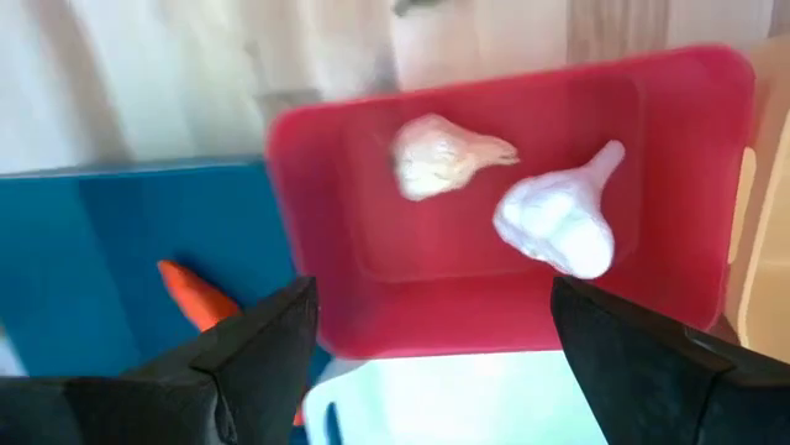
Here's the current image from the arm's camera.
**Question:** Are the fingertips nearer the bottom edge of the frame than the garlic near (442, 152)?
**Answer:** yep

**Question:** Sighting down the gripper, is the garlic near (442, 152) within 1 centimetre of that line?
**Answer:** nope

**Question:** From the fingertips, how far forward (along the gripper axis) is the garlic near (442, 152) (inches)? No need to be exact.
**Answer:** around 4 inches

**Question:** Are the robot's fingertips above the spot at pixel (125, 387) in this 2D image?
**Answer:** yep

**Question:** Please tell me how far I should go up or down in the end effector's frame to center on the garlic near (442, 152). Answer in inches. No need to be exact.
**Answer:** up 1 inch

